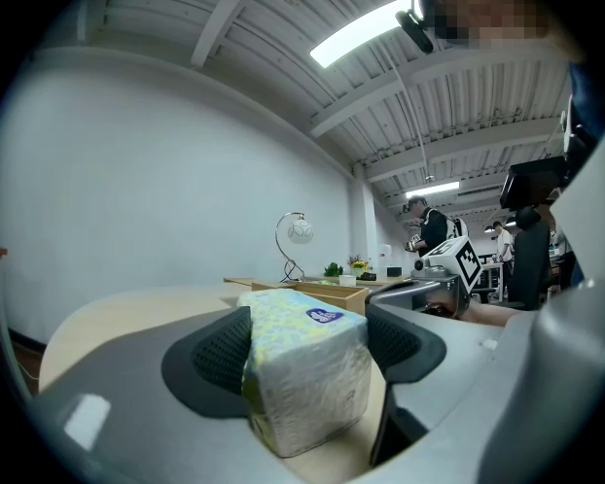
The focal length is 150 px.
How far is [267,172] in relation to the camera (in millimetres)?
1490

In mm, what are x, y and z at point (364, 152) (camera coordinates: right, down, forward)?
(1229, -1811, 2536)

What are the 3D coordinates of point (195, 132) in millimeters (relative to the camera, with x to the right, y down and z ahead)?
(-984, -994, 992)

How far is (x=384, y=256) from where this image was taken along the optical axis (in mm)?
2890

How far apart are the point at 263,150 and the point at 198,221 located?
1034 mm

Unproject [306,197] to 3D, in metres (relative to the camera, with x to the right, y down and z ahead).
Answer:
(0.055, -0.576, 1.862)

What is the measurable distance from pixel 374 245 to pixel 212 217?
2627mm

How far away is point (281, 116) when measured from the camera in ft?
5.060

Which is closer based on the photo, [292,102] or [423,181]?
[292,102]

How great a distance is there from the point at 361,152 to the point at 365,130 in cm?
53.7

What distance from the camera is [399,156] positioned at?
2322 mm

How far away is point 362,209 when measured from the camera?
2.586 metres

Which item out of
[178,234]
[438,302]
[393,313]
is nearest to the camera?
[393,313]

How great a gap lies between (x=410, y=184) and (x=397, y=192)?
508 millimetres

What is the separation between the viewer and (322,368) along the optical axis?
6.3cm

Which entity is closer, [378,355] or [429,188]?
[378,355]

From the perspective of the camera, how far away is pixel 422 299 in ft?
0.512

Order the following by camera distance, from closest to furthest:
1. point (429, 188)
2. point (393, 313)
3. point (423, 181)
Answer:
point (393, 313) < point (429, 188) < point (423, 181)

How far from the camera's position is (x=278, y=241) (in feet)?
4.947

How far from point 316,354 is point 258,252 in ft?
4.463

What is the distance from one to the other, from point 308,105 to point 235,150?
1352 millimetres

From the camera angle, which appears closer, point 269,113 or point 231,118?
point 231,118

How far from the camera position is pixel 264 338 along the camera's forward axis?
0.230 feet
